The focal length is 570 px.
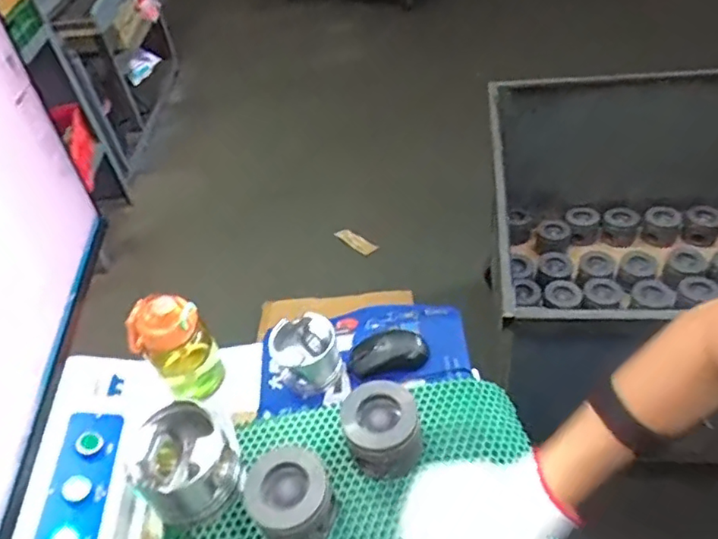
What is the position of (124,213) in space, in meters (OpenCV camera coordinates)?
(-1.044, -0.248, 2.545)

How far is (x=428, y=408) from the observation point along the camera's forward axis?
750 mm

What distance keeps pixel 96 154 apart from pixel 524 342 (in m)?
1.958

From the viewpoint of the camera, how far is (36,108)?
0.603m

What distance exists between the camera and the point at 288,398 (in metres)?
0.814

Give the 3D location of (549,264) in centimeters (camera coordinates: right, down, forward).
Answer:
(53.0, -1.4, 159.0)

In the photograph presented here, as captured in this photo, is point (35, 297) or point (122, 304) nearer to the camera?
point (35, 297)

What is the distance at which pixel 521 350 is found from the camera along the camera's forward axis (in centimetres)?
100.8

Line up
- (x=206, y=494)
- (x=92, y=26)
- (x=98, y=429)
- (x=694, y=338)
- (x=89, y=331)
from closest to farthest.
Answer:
(x=694, y=338), (x=206, y=494), (x=98, y=429), (x=92, y=26), (x=89, y=331)

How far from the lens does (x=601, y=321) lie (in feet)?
3.035

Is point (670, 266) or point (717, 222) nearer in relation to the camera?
point (670, 266)

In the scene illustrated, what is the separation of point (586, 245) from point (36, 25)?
1933mm

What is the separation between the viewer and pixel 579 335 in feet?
3.108

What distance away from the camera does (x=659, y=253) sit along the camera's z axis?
162.7cm

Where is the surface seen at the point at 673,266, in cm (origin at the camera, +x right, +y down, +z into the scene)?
(83.2, -0.7, 151.5)

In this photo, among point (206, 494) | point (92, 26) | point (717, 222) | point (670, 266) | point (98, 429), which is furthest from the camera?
point (92, 26)

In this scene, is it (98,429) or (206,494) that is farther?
(98,429)

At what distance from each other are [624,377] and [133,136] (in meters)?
2.597

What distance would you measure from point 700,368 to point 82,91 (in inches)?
90.23

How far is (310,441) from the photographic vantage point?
0.734 metres

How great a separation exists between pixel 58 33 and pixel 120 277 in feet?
3.247

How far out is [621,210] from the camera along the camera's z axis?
171.5 centimetres

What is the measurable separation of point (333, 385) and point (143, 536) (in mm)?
300
